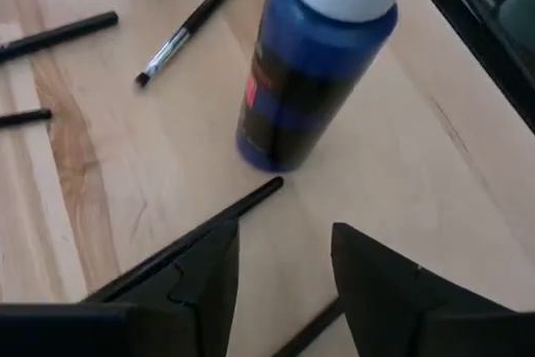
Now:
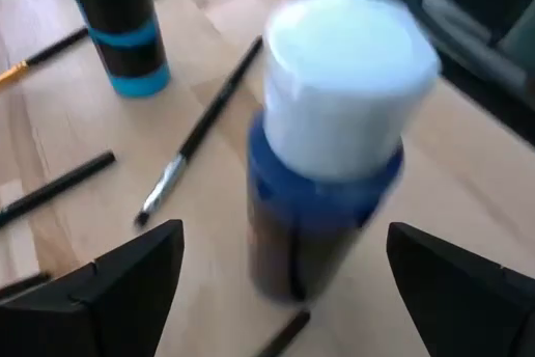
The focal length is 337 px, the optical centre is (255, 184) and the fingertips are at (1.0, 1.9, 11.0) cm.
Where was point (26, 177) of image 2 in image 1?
[26, 22]
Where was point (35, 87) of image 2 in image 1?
out of view
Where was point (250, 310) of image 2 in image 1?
[231, 171]
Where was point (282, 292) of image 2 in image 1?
[263, 147]
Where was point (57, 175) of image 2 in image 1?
[58, 25]
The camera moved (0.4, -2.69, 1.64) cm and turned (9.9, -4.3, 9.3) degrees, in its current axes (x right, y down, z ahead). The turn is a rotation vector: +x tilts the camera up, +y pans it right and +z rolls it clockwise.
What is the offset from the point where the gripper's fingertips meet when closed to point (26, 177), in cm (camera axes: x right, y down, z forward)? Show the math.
Same point in image 1: (26, 22)
Lens distortion: small
With the camera's turn undone = (26, 22) rotated by (-9.9, 4.3, -9.3) degrees = (56, 127)
Disparity in y = 127 - 177 = -50 px
Pixels from centre = 127 - 184 = -57 px
Depth = (focal length * move down - pixels from centre * move ahead) / disparity = (337 * (-2.69) - (-57) * 1.64) / (-50) = (-906.53 - (-93.48)) / (-50) = -813.05 / (-50) = 16.3 cm
Right of the camera = (x - centre x) * depth / focal length = (26 - 255) * 16.3 / 337 = -11.1 cm
Down from the camera = (y - centre y) * depth / focal length = (177 - 184) * 16.3 / 337 = -0.3 cm
Offset = (right, down, depth) - fingertips = (-11.1, -0.3, 16.3) - (1.0, 1.9, 11.0) = (-12.1, -2.2, 5.3) cm
Between the fingers? no
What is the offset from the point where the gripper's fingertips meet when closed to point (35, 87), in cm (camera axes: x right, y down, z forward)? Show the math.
Same point in image 1: out of view, so can't triangulate
Depth ~ 19.4 cm
Right of the camera ~ -12.8 cm
Down from the camera ~ -5.7 cm
Offset = (right, down, depth) - fingertips = (-12.8, -5.7, 19.4) - (1.0, 1.9, 11.0) = (-13.8, -7.6, 8.4) cm
Between the fingers? no
